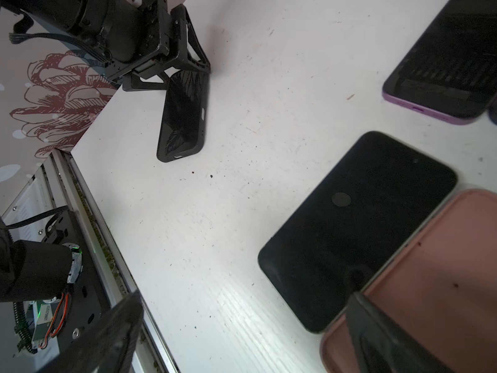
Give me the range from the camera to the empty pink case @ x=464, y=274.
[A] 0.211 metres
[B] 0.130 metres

B

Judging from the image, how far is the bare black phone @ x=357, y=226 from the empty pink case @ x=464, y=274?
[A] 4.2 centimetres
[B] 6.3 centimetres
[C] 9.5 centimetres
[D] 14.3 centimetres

B

